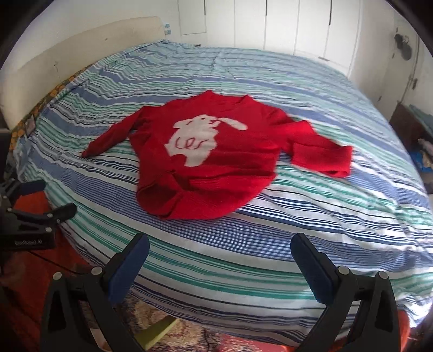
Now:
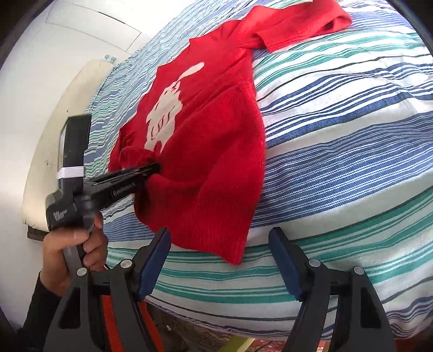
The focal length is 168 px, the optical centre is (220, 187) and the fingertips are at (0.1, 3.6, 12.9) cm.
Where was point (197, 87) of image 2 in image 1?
[233, 144]
